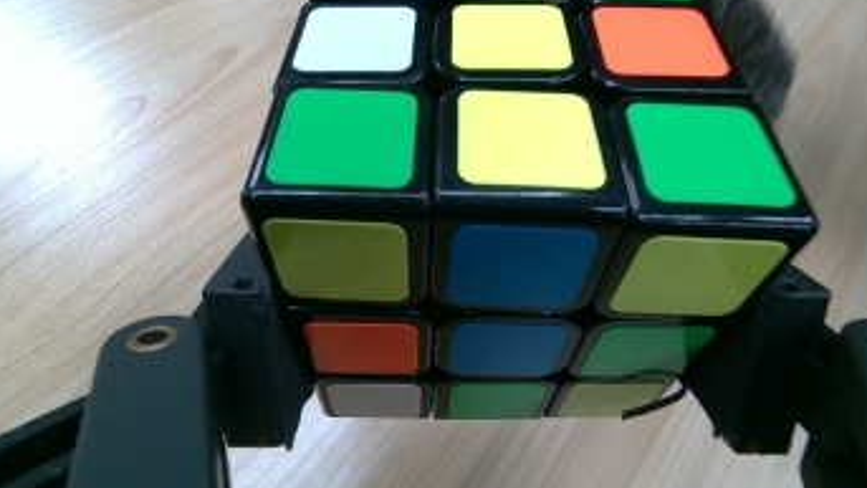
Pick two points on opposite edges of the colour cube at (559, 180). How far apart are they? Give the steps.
Physical size ≈ 5.8 cm
Endpoints: (251, 173), (797, 186)
Size in pixels = √((797 - 251)² + (186 - 173)²) = 546 px
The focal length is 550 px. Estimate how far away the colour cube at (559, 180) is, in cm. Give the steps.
Distance = focal length × physical size / size in pixels = 550 × 5.8 / 546 = 5.8 cm
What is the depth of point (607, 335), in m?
0.07
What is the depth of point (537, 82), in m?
0.06
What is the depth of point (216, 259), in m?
0.18
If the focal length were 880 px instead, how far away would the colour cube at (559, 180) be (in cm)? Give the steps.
Distance = focal length × physical size / size in pixels = 880 × 5.8 / 546 = 9.3 cm
